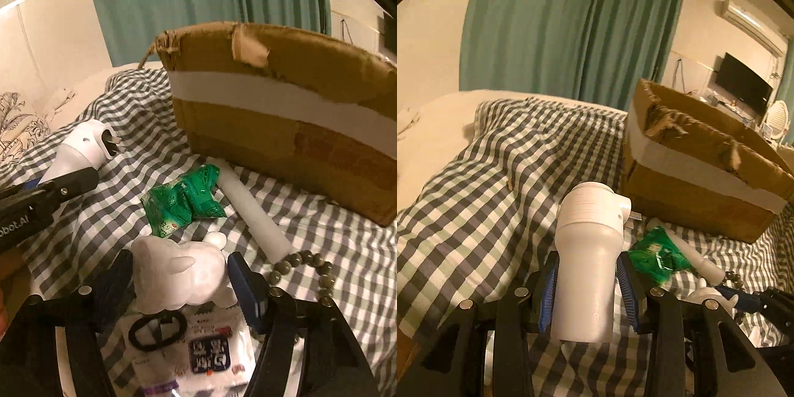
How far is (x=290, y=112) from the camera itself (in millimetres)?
116

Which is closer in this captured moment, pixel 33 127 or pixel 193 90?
pixel 193 90

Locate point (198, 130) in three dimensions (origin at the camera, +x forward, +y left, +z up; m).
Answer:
(0.185, -0.001, 0.070)

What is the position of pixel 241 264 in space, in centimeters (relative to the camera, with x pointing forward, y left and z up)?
(9.5, -2.4, -3.5)

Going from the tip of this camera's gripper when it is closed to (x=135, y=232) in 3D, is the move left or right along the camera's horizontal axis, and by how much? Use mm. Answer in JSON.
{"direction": "left", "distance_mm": 48}

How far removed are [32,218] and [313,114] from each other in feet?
0.58

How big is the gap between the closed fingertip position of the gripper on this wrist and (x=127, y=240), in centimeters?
6.4

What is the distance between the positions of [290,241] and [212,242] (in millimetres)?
73

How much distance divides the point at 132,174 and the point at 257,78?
0.539 feet

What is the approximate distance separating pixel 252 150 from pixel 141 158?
0.14 meters

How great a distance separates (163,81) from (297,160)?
34.3 centimetres

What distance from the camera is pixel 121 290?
7.8 centimetres

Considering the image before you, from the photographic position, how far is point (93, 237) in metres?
0.15

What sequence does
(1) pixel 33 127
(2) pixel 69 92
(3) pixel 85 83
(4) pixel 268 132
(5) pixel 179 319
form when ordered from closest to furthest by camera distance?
1. (5) pixel 179 319
2. (4) pixel 268 132
3. (1) pixel 33 127
4. (2) pixel 69 92
5. (3) pixel 85 83

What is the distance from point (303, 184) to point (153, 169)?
0.17 m

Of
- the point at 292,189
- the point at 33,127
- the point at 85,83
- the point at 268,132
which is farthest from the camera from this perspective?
the point at 85,83

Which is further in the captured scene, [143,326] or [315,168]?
[315,168]

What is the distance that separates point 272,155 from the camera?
0.529 ft

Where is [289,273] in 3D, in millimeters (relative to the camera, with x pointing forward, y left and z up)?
(132, -75, -60)

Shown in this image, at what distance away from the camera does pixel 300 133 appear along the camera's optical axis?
0.13 metres

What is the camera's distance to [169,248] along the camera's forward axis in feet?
0.33

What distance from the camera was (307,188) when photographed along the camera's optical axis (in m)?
0.17

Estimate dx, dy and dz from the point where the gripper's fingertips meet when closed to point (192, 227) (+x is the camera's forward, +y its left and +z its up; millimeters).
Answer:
(38, -6, 16)

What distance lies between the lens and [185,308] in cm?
12.3

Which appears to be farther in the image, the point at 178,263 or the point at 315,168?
the point at 315,168

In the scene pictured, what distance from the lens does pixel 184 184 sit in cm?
15.7

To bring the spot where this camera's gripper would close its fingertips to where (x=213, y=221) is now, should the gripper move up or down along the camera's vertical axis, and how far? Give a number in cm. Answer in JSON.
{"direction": "up", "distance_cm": 2.0}
